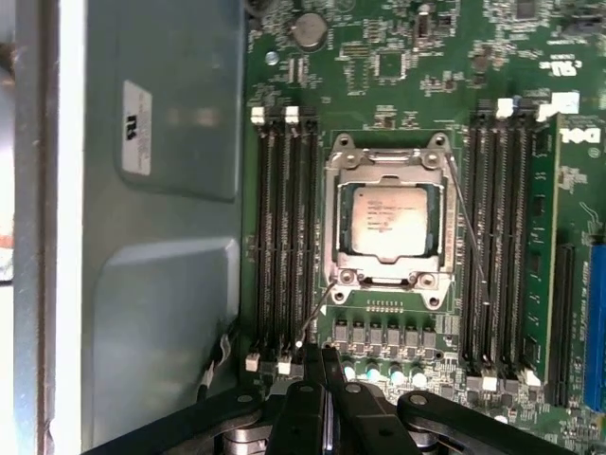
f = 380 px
Point (x=402, y=274) — depth, in centimeters?
22.1 cm
The motherboard @ (x=378, y=65) — depth, in centimeters?
22.8 cm
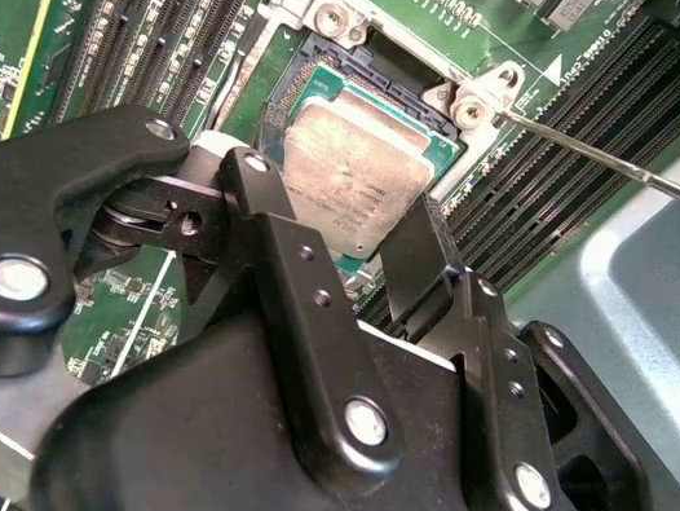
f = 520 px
The cpu @ (x=350, y=172) — depth, in centimeters?
15.0 cm
Point (x=572, y=439) — depth, in centimeters?
11.0 cm
